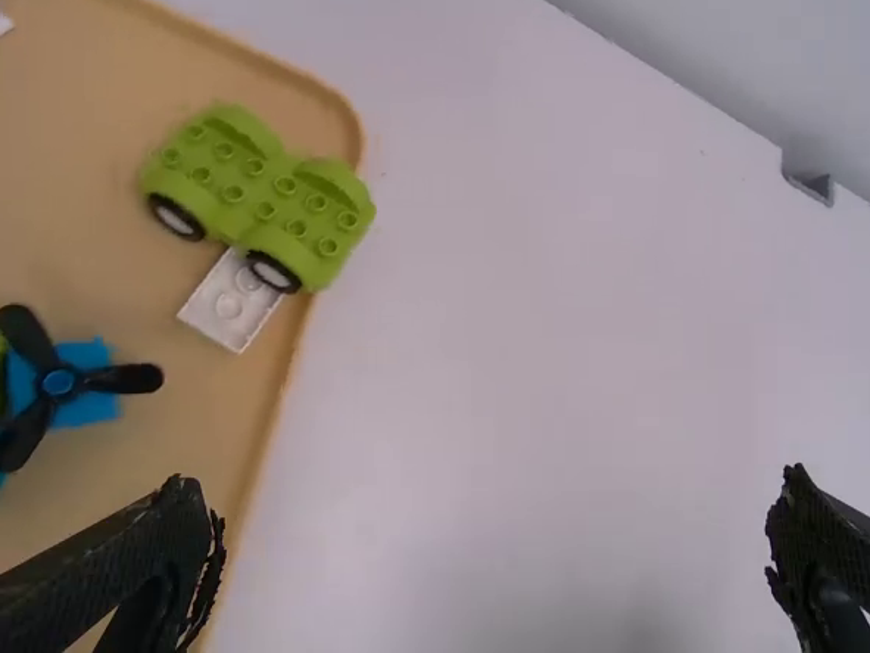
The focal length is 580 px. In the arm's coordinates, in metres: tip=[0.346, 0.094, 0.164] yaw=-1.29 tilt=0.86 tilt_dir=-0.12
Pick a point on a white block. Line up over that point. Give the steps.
White block: at (230, 301)
Where the gripper would land: (311, 501)
Error right in the picture ≈ -0.046 m
Error up in the picture ≈ 0.087 m
Picture right, in the arm's axes = (cos(yaw), sin(yaw)) = (cos(-1.29), sin(-1.29)) = (0.277, -0.961)
Picture up, in the arm's axes = (-sin(yaw), cos(yaw)) = (0.961, 0.277)
Move = error right · picture right + error up · picture up = -0.046 · (0.277, -0.961) + 0.087 · (0.961, 0.277) = (0.071, 0.068) m
New position = tip + move = (0.346, 0.094) + (0.071, 0.068) = (0.417, 0.162) m
Distance to move = √(0.071² + 0.068²) = 0.098 m
Already lined up (within 0.02 m)? 0.098 ≥ 0.02, so no
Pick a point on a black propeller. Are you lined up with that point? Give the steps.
Black propeller: at (59, 382)
Where the gripper would land: (311, 501)
Error right in the picture ≈ -0.100 m
Error up in the picture ≈ 0.043 m
Picture right, in the arm's axes = (cos(yaw), sin(yaw)) = (cos(-1.29), sin(-1.29)) = (0.277, -0.961)
Picture up, in the arm's axes = (-sin(yaw), cos(yaw)) = (0.961, 0.277)
Move = error right · picture right + error up · picture up = -0.100 · (0.277, -0.961) + 0.043 · (0.961, 0.277) = (0.014, 0.108) m
New position = tip + move = (0.346, 0.094) + (0.014, 0.108) = (0.360, 0.202) m
Distance to move = √(0.014² + 0.108²) = 0.109 m
Lined up (within 0.02 m)? 0.109 ≥ 0.02, so no
